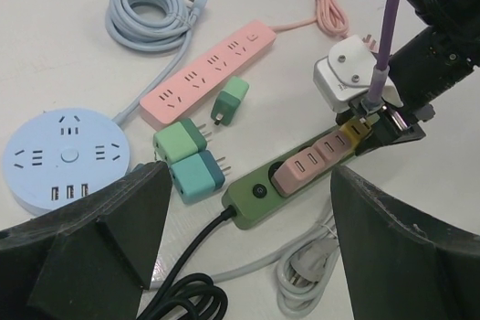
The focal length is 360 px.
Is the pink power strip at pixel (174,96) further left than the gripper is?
yes
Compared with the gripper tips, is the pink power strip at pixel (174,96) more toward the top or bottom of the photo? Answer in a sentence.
The pink power strip at pixel (174,96) is closer to the top edge than the gripper tips.
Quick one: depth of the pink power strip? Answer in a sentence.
Looking through the camera, the pink power strip is about 405 mm away.
